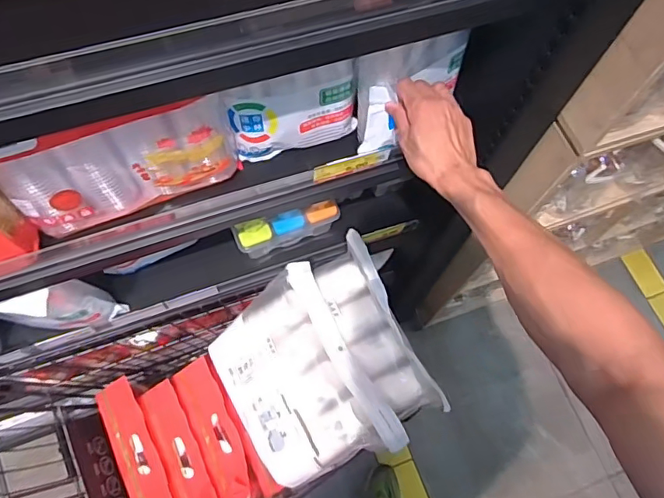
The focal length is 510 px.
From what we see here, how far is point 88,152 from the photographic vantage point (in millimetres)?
588

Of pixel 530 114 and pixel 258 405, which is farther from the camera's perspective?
pixel 258 405

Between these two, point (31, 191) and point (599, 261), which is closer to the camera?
point (31, 191)

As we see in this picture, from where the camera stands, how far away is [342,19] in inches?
22.47

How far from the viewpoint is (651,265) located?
1629 millimetres

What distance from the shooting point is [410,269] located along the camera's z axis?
54.88 inches

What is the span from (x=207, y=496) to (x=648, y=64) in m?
0.883

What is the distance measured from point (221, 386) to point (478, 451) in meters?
0.859

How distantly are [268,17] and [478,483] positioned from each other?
4.335 feet

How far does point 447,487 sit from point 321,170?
1105 millimetres

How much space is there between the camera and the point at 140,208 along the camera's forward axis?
67.2cm

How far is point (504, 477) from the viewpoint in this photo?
1.416 metres

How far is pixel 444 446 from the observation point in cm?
143.5

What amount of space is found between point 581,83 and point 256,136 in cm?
40.7

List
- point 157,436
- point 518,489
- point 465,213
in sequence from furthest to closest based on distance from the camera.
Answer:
point 518,489, point 157,436, point 465,213

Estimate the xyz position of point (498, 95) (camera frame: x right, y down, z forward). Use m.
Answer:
(0.213, -0.197, 0.655)

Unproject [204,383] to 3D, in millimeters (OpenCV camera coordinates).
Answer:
(-231, 243, 924)

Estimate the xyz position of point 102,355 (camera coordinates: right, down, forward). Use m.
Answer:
(-0.438, 0.203, 0.976)

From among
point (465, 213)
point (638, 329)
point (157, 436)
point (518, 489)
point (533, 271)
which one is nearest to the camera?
point (638, 329)

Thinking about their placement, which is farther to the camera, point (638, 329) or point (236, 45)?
point (236, 45)

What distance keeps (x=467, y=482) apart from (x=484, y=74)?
1163mm

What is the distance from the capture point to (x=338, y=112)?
2.204 feet

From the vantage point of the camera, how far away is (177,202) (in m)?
0.690
